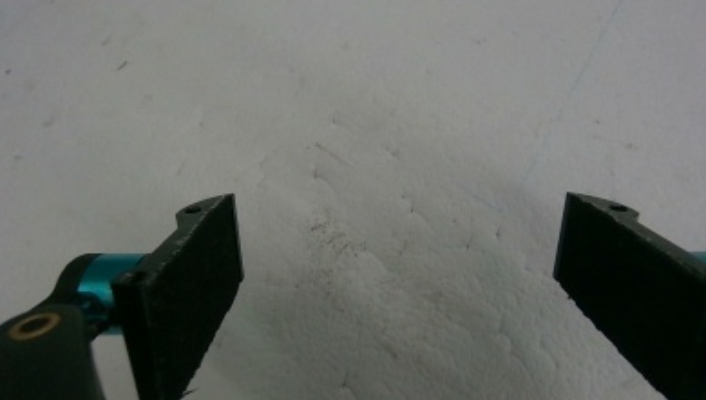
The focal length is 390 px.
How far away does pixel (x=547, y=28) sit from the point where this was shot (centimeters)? It's roughly 14.7 centimeters from the lens.
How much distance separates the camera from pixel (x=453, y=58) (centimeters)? Pixel (x=453, y=58) sits about 14.4 centimeters away.
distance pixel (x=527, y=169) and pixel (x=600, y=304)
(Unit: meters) Straight line: 0.058 meters.
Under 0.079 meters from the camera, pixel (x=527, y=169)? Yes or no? no
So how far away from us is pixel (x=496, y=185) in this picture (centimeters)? Depth: 12.7 centimeters.
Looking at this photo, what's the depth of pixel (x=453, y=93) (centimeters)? The depth is 13.9 centimeters.
